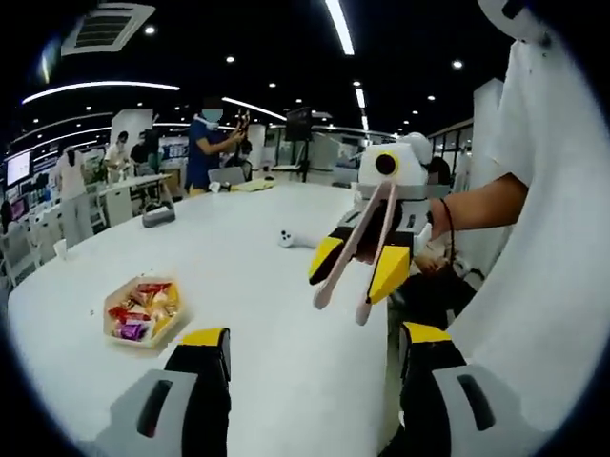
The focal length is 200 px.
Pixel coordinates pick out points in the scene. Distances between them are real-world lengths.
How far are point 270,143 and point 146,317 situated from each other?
6.057 m

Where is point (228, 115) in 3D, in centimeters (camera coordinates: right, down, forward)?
(-239.9, -345.2, 479.7)

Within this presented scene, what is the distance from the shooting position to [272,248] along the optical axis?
2.046 ft

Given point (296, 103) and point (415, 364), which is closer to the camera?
point (415, 364)

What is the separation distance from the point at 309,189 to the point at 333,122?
5.287 m

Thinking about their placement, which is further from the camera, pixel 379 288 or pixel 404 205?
pixel 404 205

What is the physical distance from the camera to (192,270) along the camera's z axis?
45.7 centimetres

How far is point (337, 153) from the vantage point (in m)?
5.772

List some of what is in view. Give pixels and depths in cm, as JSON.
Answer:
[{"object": "white table", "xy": [247, 286], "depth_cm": 44.0}]

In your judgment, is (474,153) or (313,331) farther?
(474,153)

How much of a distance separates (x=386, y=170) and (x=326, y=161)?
19.994 ft

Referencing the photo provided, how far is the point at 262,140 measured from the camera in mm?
5453

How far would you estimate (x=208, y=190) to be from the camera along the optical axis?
1420 millimetres

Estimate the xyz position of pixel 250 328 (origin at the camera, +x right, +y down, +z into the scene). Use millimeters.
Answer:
(-109, 171, 325)

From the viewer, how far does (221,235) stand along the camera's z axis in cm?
67.4

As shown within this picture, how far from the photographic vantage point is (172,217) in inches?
29.86

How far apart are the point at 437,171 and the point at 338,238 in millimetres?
1113

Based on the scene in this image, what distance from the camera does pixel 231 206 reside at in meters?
1.012
